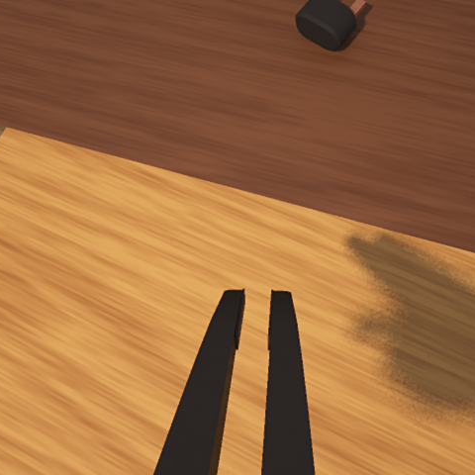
Q1. Should you shift left or right to be lined up with the charger located at (x=328, y=22)?
A1. Right

Q2. Which way, and how far, should the hand shift sideways to be centered on the spot at pixel (x=80, y=14)? No need to be exact.
A2. Left: 15 centimeters

Q3. How far is it, along the gripper's heading, from the fingertips to the charger located at (x=328, y=22)? No need to be exact.
A3. About 19 centimeters

Q4. If the end effector travels 33 centimeters straight along where it's pointed, does it stop short of the spot at pixel (x=80, y=14)?
A4. No

